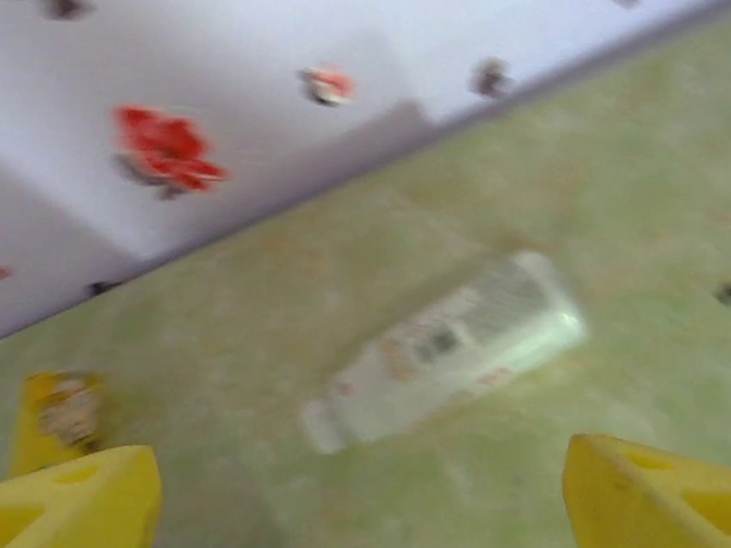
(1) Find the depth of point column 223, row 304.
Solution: That's 0.529 m.
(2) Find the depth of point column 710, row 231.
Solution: That's 0.378 m.
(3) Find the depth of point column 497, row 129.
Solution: That's 0.486 m.
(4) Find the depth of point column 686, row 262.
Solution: That's 0.376 m.
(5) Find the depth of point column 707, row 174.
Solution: That's 0.395 m.
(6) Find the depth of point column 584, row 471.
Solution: That's 0.088 m.
